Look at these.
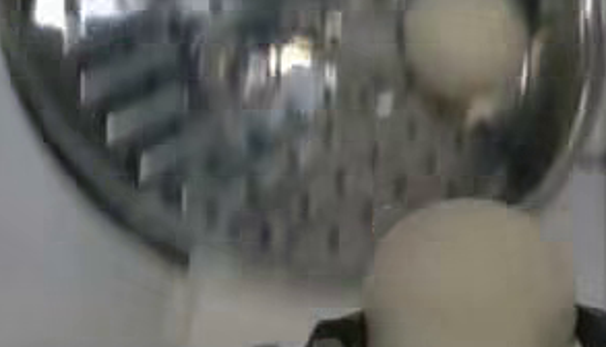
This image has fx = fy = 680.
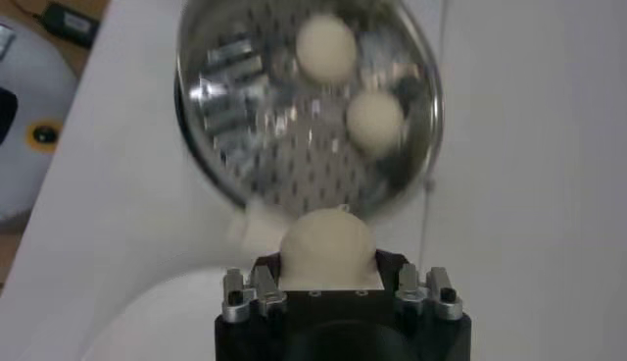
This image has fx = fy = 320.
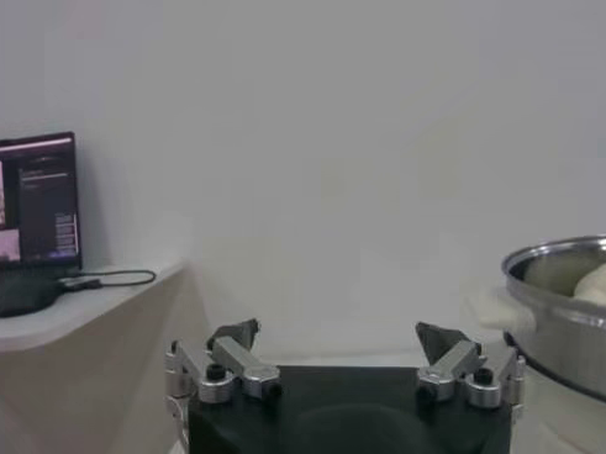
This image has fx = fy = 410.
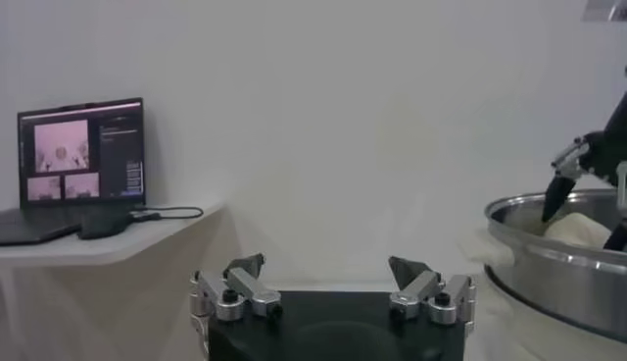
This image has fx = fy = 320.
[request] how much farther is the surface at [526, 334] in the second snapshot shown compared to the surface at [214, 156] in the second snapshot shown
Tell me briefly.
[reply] By about 3.6 inches.
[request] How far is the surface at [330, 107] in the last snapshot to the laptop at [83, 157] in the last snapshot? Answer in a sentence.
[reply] That's roughly 24.0 inches.
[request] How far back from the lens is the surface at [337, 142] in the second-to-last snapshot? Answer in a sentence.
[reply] It's about 27.8 inches away.
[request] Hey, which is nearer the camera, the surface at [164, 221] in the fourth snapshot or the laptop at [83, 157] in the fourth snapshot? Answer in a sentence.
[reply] The nearer one is the surface at [164, 221] in the fourth snapshot.
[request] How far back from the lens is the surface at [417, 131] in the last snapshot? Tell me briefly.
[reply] Close to 26.8 inches.
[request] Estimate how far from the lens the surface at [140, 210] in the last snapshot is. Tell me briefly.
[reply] 26.6 inches from the camera.
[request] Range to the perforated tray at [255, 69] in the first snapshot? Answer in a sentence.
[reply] I'd estimate 14.7 inches.
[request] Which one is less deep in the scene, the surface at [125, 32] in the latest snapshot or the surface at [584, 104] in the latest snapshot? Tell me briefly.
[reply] the surface at [584, 104] in the latest snapshot
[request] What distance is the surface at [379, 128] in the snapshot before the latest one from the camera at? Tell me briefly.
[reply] Approximately 27.2 inches.
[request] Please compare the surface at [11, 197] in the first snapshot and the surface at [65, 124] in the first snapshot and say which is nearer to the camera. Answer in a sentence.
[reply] It looks like the surface at [65, 124] in the first snapshot is nearer.
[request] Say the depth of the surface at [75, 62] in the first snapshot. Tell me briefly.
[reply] 13.7 inches, roughly.
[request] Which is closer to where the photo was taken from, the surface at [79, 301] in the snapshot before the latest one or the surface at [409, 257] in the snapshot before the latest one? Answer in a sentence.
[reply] It's the surface at [79, 301] in the snapshot before the latest one.
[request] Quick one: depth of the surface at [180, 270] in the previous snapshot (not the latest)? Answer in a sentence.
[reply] The depth is 31.0 inches.
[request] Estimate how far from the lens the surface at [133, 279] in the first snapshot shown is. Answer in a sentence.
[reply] It's 18.9 inches away.
